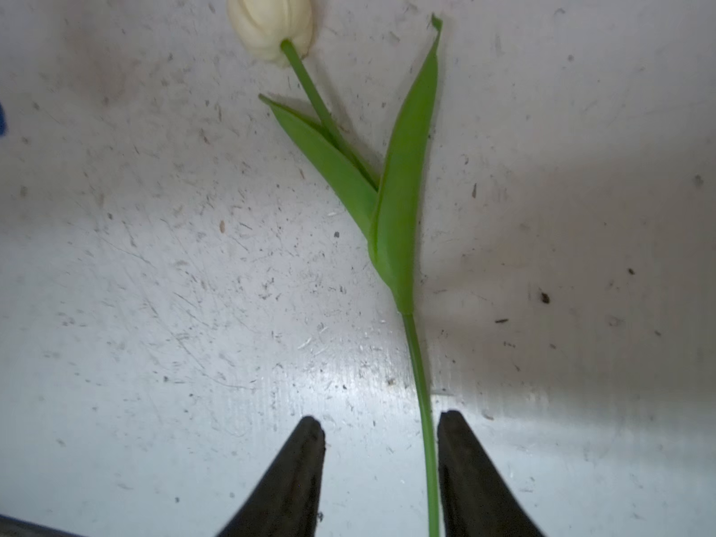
Between the surface at (359, 428) and the surface at (483, 452), the one that lies farther from the camera is the surface at (359, 428).
The scene depth at the surface at (530, 270) is 12 centimeters.
In this image, the depth of the surface at (503, 69) is roughly 12 centimeters.
The surface at (260, 61) appears at a camera distance of 15 centimeters.
The distance from the camera to the surface at (463, 19) is 12 centimeters.
The camera is separated from the surface at (509, 380) by 13 centimeters.
Straight-line distance, the surface at (503, 69) to the surface at (509, 380): 12 centimeters.
